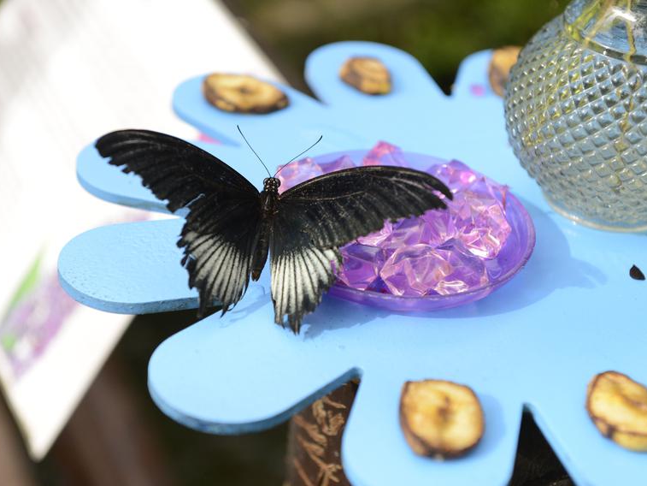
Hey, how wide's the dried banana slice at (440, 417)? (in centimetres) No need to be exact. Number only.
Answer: 3
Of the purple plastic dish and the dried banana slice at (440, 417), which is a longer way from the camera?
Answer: purple plastic dish
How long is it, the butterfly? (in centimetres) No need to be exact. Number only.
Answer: 12
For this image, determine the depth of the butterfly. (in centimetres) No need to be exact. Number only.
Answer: 48
